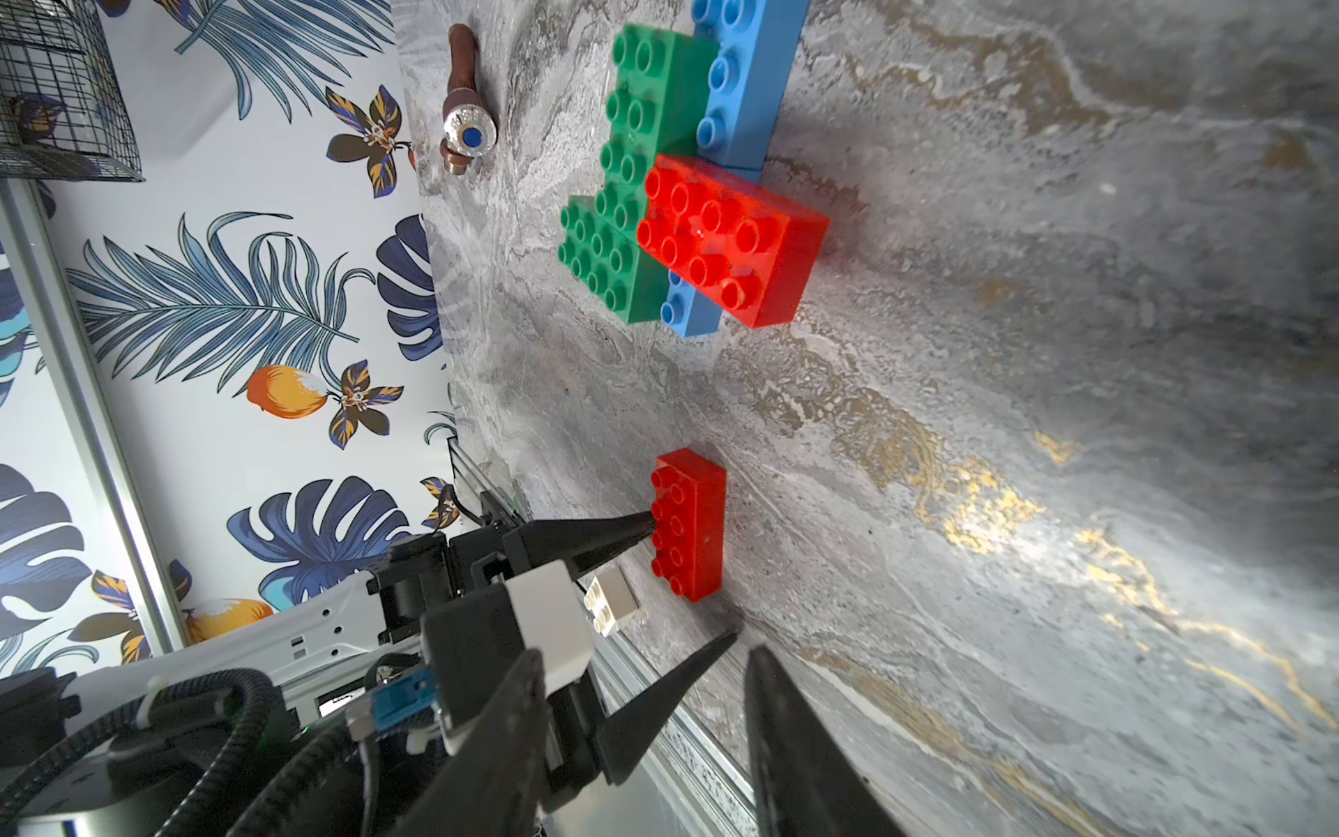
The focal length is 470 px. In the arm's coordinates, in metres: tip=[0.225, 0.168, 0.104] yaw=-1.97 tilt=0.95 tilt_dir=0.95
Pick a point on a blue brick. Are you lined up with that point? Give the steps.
Blue brick: pixel (755, 27)
Spot straight below the gripper: (906, 522)
Offset right in the picture ≈ -0.055 m
Offset up in the picture ≈ 0.140 m
Picture right, in the arm's axes = (cos(yaw), sin(yaw)) = (cos(-1.97), sin(-1.97)) = (-0.389, -0.921)
Picture up, in the arm's axes = (-sin(yaw), cos(yaw)) = (0.921, -0.389)
Move = offset right · picture right + offset up · picture up = -0.055 · (-0.389, -0.921) + 0.140 · (0.921, -0.389) = (0.150, -0.004) m
Target = tip + move = (0.225, 0.168) + (0.150, -0.004) = (0.375, 0.164) m
Distance to move = √(0.150² + (-0.004)²) = 0.150 m
Lined up (within 0.02 m)? 0.150 ≥ 0.02, so no
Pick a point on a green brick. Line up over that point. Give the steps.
Green brick: pixel (611, 266)
Spot straight below the gripper: (906, 522)
Offset right in the picture ≈ -0.110 m
Offset up in the picture ≈ 0.074 m
Picture right, in the arm's axes = (cos(yaw), sin(yaw)) = (cos(-1.97), sin(-1.97)) = (-0.389, -0.921)
Picture up, in the arm's axes = (-sin(yaw), cos(yaw)) = (0.921, -0.389)
Move = offset right · picture right + offset up · picture up = -0.110 · (-0.389, -0.921) + 0.074 · (0.921, -0.389) = (0.111, 0.073) m
Target = tip + move = (0.225, 0.168) + (0.111, 0.073) = (0.336, 0.241) m
Distance to move = √(0.111² + 0.073²) = 0.133 m
Lined up before moving (within 0.02 m)? 0.133 ≥ 0.02, so no
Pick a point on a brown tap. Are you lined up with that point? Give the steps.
Brown tap: pixel (467, 117)
Spot straight below the gripper: (906, 522)
Offset right in the picture ≈ -0.338 m
Offset up in the picture ≈ 0.173 m
Picture right, in the arm's axes = (cos(yaw), sin(yaw)) = (cos(-1.97), sin(-1.97)) = (-0.389, -0.921)
Picture up, in the arm's axes = (-sin(yaw), cos(yaw)) = (0.921, -0.389)
Move = offset right · picture right + offset up · picture up = -0.338 · (-0.389, -0.921) + 0.173 · (0.921, -0.389) = (0.291, 0.244) m
Target = tip + move = (0.225, 0.168) + (0.291, 0.244) = (0.516, 0.412) m
Distance to move = √(0.291² + 0.244²) = 0.380 m
Lined up (within 0.02 m)? 0.380 ≥ 0.02, so no
